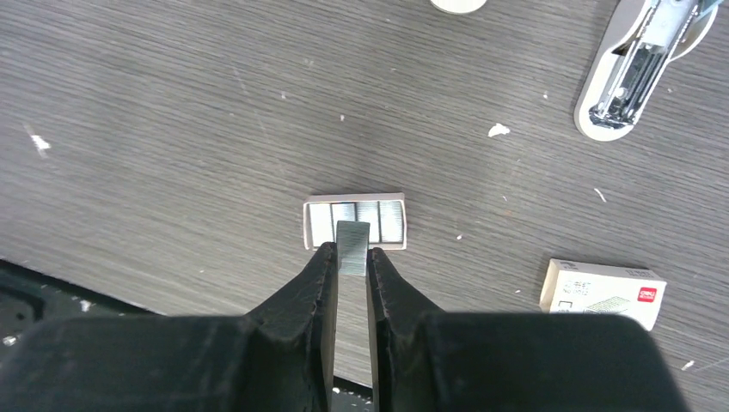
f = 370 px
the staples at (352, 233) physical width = 1.2 cm
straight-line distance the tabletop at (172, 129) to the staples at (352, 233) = 14.3 cm
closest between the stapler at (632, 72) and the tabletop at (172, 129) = The stapler
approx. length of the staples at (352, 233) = 2.2 cm
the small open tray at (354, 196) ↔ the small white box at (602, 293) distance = 14.3 cm
